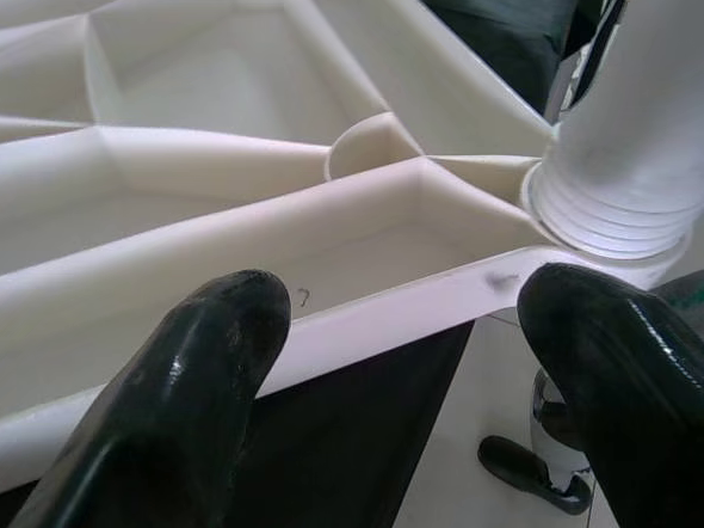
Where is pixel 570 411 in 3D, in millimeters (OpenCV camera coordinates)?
(38, 25, 82)

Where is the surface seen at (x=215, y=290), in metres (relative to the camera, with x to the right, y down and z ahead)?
(-0.023, 0.005, 0.082)

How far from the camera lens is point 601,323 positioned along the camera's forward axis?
0.235 ft

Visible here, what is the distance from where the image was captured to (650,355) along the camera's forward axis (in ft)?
0.206

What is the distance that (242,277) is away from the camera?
3.61 inches

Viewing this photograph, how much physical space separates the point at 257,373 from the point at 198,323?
0.016 metres

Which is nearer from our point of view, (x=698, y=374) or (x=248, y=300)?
(x=698, y=374)

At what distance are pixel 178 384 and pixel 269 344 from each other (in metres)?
0.027

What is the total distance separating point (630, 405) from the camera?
2.54 inches

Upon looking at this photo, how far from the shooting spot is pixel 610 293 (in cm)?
7.4

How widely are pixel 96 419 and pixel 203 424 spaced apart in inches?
0.50

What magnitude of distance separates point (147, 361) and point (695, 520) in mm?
71

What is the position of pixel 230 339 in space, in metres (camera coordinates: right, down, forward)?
(-0.018, 0.011, 0.073)

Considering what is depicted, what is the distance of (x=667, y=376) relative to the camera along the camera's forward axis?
0.060m

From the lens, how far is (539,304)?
91 millimetres

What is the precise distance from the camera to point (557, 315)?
0.085 metres

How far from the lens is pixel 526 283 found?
0.327 ft
